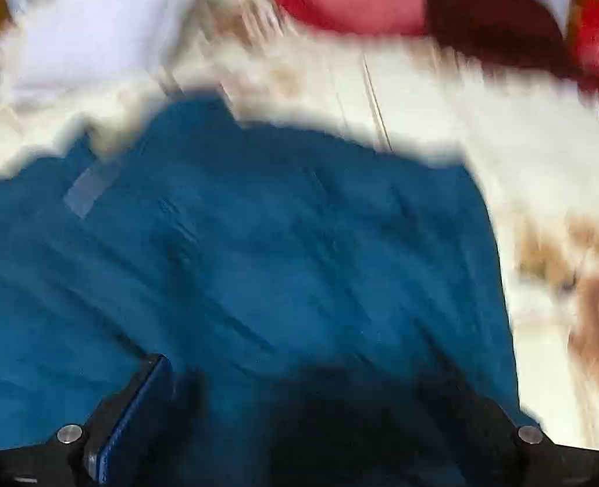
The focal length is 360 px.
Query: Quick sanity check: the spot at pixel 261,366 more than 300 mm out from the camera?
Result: No.
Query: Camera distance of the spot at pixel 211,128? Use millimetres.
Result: 279 mm.
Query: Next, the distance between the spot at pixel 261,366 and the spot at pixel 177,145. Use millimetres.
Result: 190 mm.
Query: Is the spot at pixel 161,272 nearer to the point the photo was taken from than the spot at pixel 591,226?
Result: Yes.
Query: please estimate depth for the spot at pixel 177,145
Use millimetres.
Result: 264 mm.
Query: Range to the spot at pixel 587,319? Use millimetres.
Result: 181 mm.
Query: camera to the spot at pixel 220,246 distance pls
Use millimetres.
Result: 197 mm.
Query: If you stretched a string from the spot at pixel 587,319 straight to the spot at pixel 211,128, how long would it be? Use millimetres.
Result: 319 mm.
